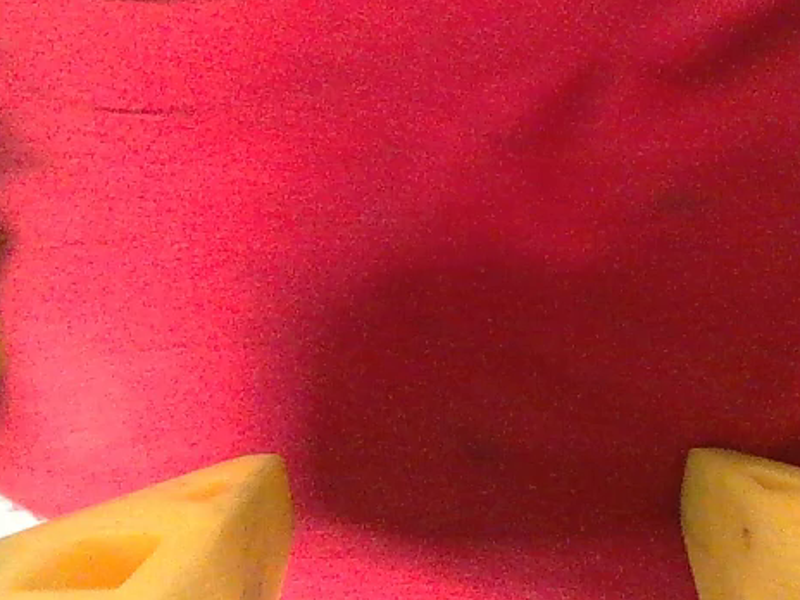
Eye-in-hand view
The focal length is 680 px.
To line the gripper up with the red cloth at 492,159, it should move 0.1 cm right and 3.3 cm up.
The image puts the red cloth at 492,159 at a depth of 11.5 cm.
